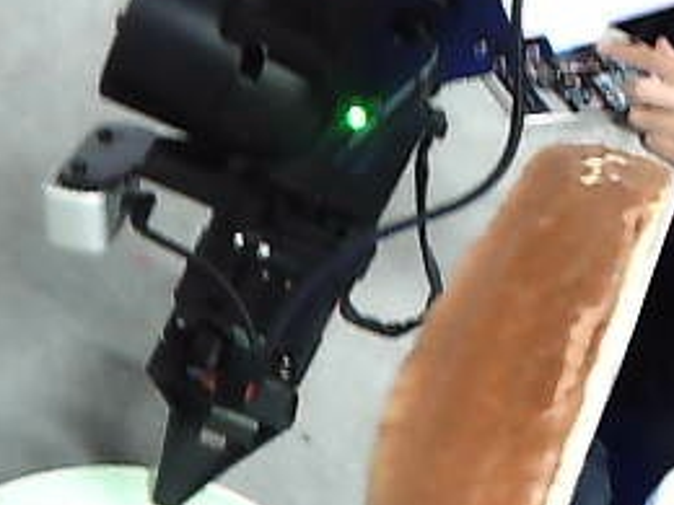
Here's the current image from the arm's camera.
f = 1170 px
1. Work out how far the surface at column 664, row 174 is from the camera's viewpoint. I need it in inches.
4.9
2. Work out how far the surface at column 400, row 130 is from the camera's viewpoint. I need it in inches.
16.2
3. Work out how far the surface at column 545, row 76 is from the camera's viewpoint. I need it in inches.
33.4
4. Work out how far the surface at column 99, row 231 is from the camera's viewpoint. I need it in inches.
17.8
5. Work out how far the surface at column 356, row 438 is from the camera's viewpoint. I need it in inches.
22.9
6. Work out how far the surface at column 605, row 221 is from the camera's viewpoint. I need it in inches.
4.6
